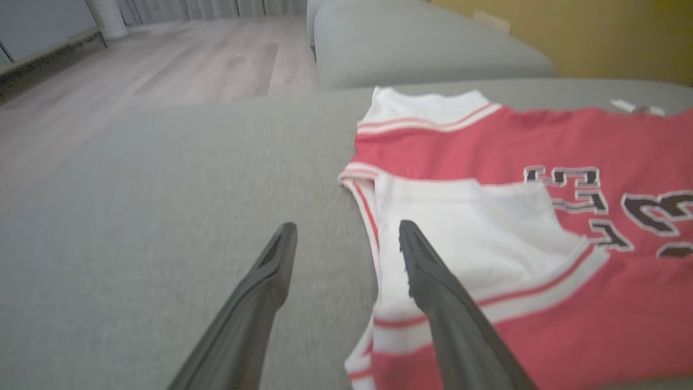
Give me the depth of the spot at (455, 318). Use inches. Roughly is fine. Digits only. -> 3
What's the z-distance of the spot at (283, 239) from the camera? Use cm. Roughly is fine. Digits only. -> 9
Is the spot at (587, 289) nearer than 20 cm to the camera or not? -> yep
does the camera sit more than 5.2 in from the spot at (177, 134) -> yep
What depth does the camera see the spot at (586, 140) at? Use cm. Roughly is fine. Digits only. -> 25
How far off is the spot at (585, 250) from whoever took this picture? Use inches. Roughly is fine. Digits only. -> 6
